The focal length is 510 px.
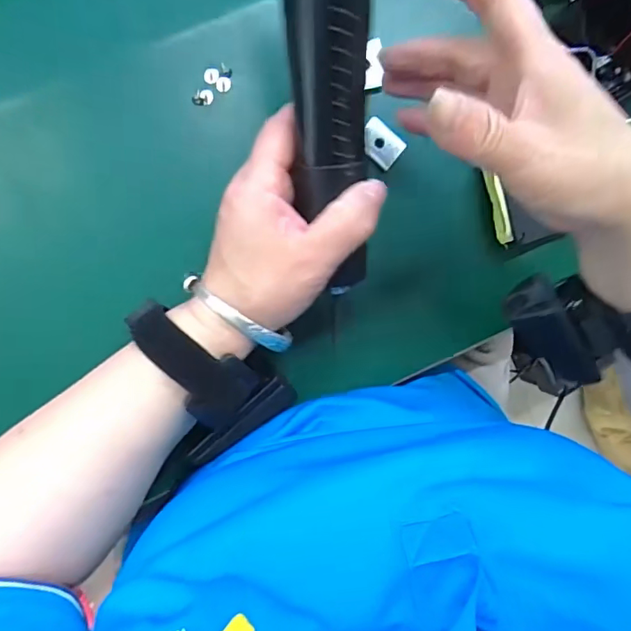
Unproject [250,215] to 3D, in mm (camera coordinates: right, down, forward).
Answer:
(-29, -45, 231)

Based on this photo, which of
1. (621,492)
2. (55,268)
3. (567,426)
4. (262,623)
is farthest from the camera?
(567,426)

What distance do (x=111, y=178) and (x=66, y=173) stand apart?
0.081 ft

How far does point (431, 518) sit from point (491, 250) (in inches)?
7.50

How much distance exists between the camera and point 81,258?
0.32 m

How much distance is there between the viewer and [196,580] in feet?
0.62

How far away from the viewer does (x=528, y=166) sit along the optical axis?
0.20m

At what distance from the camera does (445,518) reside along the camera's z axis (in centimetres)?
21.2

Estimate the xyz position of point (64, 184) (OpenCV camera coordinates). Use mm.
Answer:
(-151, -79, 306)

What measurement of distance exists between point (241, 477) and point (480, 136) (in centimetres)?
18.5

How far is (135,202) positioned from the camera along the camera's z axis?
326 millimetres

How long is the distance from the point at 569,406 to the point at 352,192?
504 millimetres

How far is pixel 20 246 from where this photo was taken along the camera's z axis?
0.30 meters

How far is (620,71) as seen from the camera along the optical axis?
329 millimetres

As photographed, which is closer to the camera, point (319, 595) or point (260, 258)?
point (319, 595)

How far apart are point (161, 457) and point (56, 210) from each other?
0.526 ft

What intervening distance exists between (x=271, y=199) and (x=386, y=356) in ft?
0.51

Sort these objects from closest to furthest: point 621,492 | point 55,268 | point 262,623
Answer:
point 262,623, point 621,492, point 55,268

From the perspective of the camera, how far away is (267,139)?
0.24 meters

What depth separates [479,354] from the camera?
1.520 feet

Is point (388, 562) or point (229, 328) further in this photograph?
point (229, 328)

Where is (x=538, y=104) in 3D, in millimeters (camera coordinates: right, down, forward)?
(89, -84, 202)
